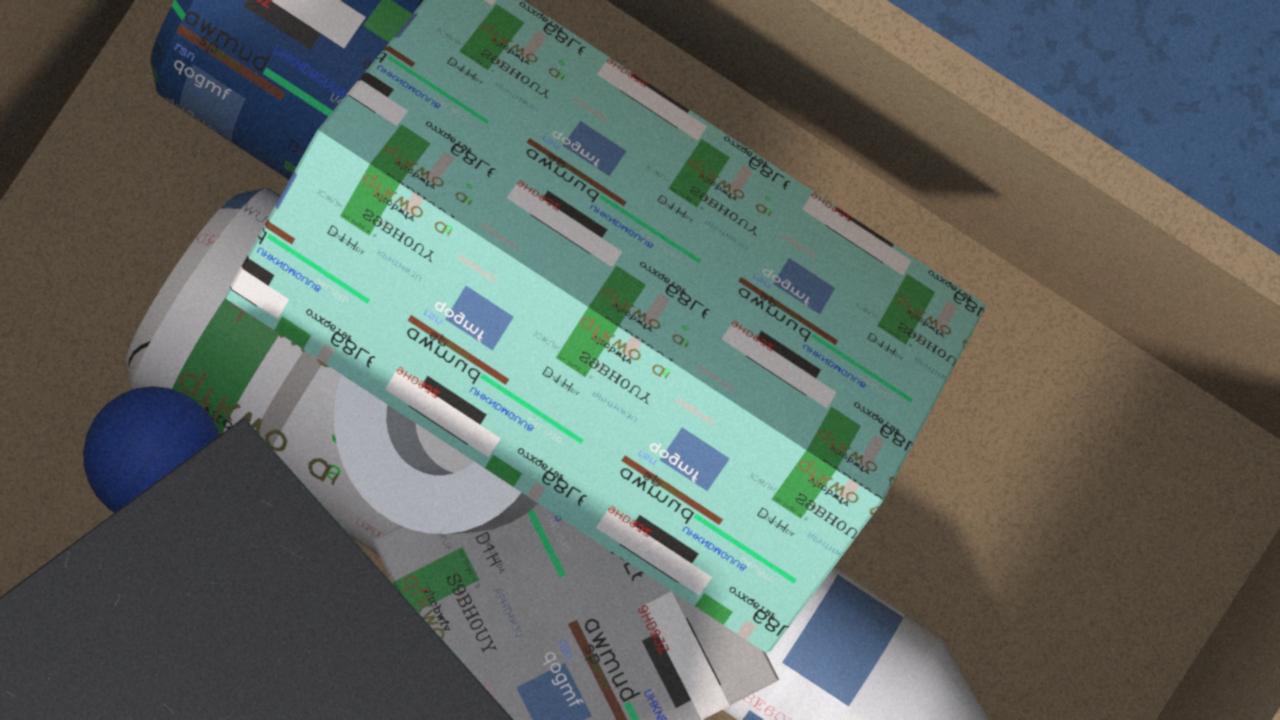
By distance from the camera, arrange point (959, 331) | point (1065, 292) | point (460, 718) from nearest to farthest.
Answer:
point (460, 718)
point (959, 331)
point (1065, 292)

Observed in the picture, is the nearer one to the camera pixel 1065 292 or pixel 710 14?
pixel 710 14

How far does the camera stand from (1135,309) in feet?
3.983

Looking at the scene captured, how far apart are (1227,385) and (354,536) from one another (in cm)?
26.0

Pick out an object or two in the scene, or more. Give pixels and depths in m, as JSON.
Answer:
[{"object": "ball", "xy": [142, 441], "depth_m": 1.191}]

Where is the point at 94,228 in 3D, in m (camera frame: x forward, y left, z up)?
(1.281, 0.166, 0.040)

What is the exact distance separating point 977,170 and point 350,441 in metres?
0.187

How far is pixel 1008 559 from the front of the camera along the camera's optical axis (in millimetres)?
1275

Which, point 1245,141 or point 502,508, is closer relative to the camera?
point 502,508

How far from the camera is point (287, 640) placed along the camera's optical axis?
1.040 metres

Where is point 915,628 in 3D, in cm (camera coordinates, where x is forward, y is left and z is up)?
(123.5, -8.1, -7.9)

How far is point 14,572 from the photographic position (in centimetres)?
127.4

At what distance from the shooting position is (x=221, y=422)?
1219 millimetres

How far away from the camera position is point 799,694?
1.221 meters

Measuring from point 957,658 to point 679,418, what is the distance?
0.233 meters

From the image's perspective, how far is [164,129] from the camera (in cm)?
128.4

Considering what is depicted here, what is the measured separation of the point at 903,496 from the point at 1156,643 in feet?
0.289

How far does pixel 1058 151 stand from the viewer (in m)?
1.066
